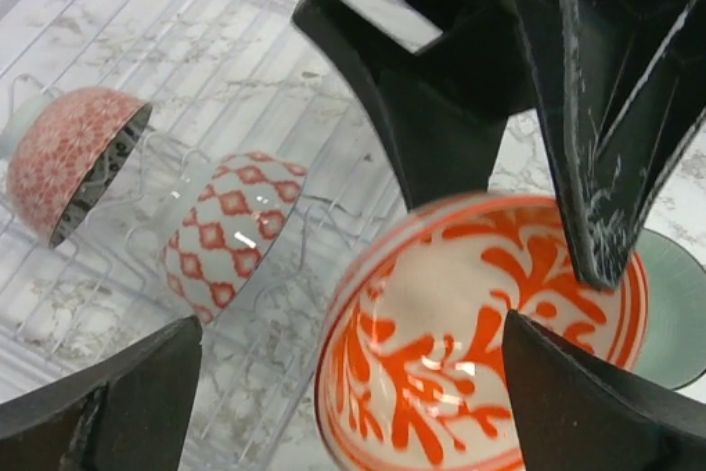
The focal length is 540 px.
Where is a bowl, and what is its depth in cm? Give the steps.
Position in the image: (218, 220)
Edges: (171, 292), (262, 152)
Size in the image = sqrt((262 - 171)**2 + (292 - 152)**2) = 167 px
Physical size ~ 9.3 cm
Distance = focal length * physical size / size in the image = 540 * 9.3 / 167 = 30.1 cm
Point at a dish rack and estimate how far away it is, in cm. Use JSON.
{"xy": [187, 31], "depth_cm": 50.1}
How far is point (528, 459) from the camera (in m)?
0.127
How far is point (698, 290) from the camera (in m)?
0.354
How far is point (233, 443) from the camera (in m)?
0.363
